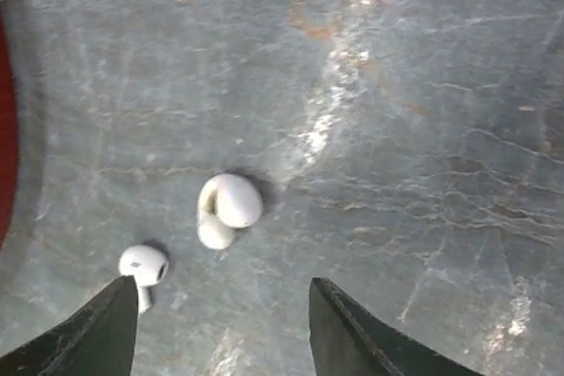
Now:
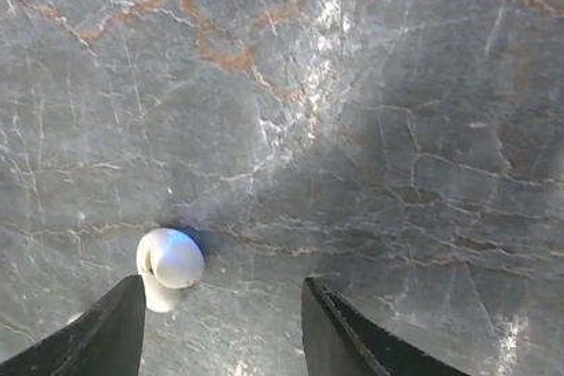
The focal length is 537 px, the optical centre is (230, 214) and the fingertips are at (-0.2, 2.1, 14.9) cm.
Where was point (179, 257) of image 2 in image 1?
[241, 200]
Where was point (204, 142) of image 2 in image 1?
[279, 101]
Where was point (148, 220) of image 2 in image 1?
[214, 167]
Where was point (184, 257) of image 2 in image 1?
[245, 201]
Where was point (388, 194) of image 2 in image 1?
[438, 162]
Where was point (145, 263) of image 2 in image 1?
[207, 203]
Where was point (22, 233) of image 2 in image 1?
[89, 168]
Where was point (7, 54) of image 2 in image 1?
[105, 2]
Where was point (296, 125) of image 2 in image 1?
[366, 93]
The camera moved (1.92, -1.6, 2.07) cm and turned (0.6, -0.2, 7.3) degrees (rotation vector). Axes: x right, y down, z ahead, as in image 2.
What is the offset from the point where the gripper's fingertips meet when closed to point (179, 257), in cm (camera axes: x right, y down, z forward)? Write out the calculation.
Same point in image 1: (241, 200)
Lens distortion: small
Corrected for the turn = (241, 200) rotated by (-0.6, 0.2, -7.3) degrees = (241, 204)
Shift in x = 241 - 179 = 62 px
Pixels from centre = 241 - 230 = 11 px
Depth = (focal length · move right - pixels from centre · move ahead) / shift = (537 · 1.92 - 11 · 2.07) / 62 = (1031.04 - 22.77) / 62 = 1008.27 / 62 = 16.3 cm
Right of the camera = (x - centre x) · depth / focal length = (179 - 230) · 16.3 / 537 = -1.5 cm
Down from the camera = (y - centre y) · depth / focal length = (257 - 214) · 16.3 / 537 = 1.3 cm
From the fingertips = (right, down, depth) - fingertips = (-1.5, 1.3, 16.3) - (-0.2, 2.1, 14.9) = (-1.3, -0.8, 1.4) cm
Would the fingertips close on that exact spot? no
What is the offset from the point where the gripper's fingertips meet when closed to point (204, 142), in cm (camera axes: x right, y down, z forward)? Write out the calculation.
Same point in image 1: (279, 101)
Lens distortion: small
Corrected for the turn = (279, 101) rotated by (-0.6, 0.2, -7.3) degrees = (266, 101)
Shift in x = 266 - 204 = 62 px
Pixels from centre = 266 - 230 = 36 px
Depth = (focal length · move right - pixels from centre · move ahead) / shift = (537 · 1.92 - 36 · 2.07) / 62 = (1031.04 - 74.52) / 62 = 956.52 / 62 = 15.4 cm
Right of the camera = (x - centre x) · depth / focal length = (204 - 230) · 15.4 / 537 = -0.7 cm
Down from the camera = (y - centre y) · depth / focal length = (142 - 214) · 15.4 / 537 = -2.1 cm
From the fingertips = (right, down, depth) - fingertips = (-0.7, -2.1, 15.4) - (-0.2, 2.1, 14.9) = (-0.5, -4.2, 0.5) cm
Would the fingertips close on that exact spot? no
